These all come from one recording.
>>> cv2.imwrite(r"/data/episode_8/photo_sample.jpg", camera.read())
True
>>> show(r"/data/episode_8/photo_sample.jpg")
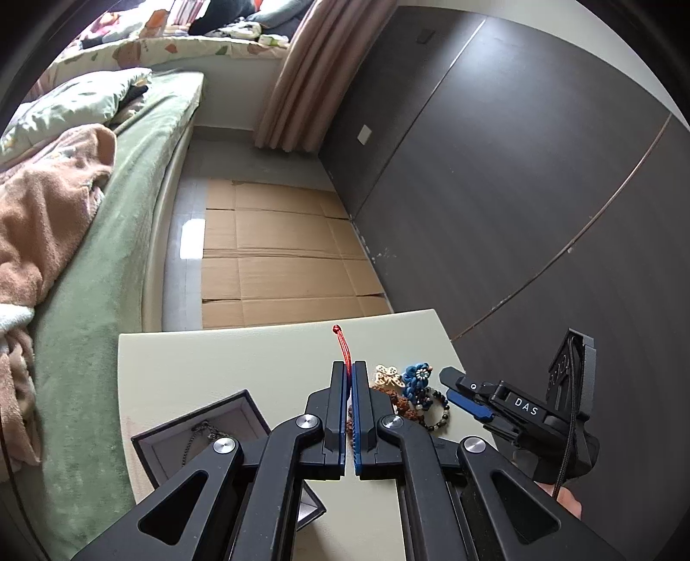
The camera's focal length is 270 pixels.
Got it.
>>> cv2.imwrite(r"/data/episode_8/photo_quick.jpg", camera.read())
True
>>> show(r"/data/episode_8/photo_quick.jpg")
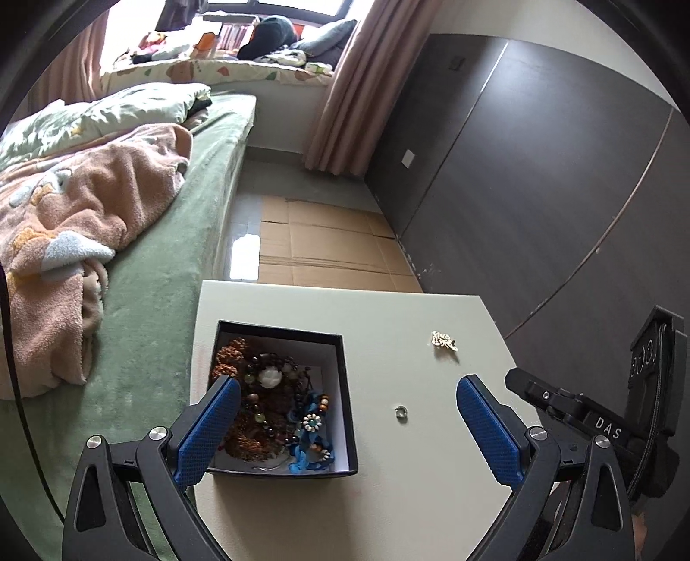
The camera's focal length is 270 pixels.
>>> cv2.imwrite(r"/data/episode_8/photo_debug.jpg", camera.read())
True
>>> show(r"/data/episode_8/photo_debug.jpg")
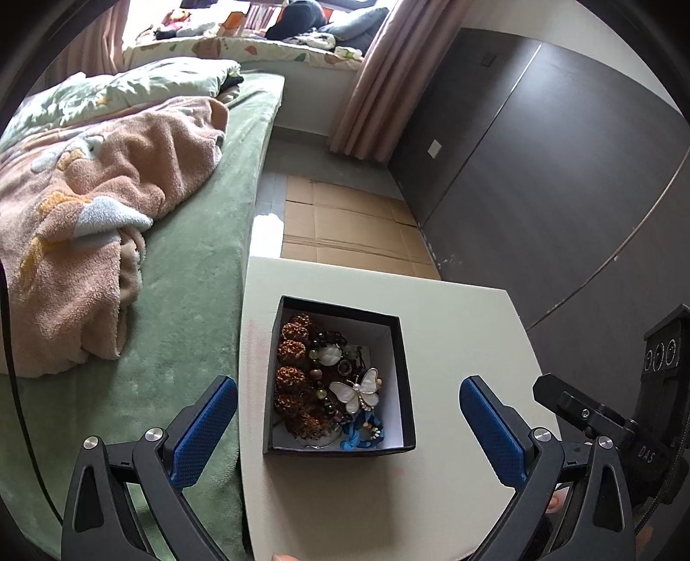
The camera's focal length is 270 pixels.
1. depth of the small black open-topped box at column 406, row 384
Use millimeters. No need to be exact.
194 mm
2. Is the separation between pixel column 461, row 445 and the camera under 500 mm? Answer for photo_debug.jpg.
Yes
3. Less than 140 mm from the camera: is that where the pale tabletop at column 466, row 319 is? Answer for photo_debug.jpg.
No
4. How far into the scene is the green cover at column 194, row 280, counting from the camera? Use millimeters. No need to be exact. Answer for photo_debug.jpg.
240 mm
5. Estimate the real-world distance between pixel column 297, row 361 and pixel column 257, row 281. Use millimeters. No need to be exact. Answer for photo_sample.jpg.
629 mm
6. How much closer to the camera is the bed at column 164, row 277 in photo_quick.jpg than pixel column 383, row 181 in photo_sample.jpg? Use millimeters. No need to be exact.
775 mm
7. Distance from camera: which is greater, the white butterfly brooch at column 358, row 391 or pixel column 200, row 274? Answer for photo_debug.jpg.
Pixel column 200, row 274
